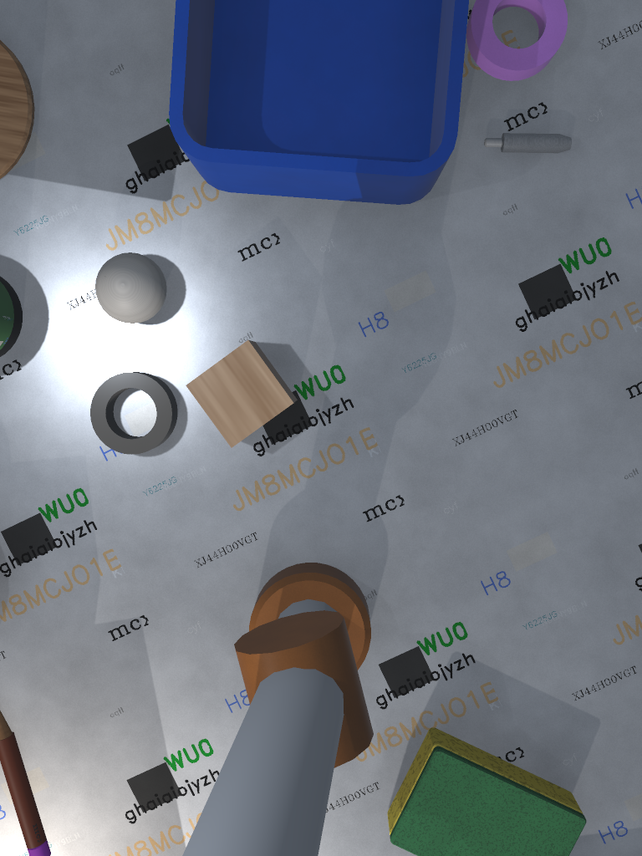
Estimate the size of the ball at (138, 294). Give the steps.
Real size ≈ 4.1 cm
Edges: (105, 262), (156, 312)
Size in the image = √((156 - 105)² + (312 - 262)²) = 71 px
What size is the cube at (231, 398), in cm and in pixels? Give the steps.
Real size ≈ 4.8 cm
Edges: (208, 416), (274, 368)
Size in the image = √((274 - 208)² + (416 - 368)²) = 82 px
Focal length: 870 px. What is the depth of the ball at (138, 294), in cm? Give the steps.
Distance = focal length × real size / size in the image = 870 × 4.1 / 71 = 50.2 cm
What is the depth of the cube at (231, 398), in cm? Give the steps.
Distance = focal length × real size / size in the image = 870 × 4.8 / 82 = 50.9 cm
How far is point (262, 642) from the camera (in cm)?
43.2
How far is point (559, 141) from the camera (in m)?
0.529
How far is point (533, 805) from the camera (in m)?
0.536
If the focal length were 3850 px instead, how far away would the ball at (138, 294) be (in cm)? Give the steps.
Distance = focal length × real size / size in the image = 3850 × 4.1 / 71 = 222.3 cm
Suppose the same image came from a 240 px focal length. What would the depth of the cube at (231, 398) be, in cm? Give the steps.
Distance = focal length × real size / size in the image = 240 × 4.8 / 82 = 14.0 cm
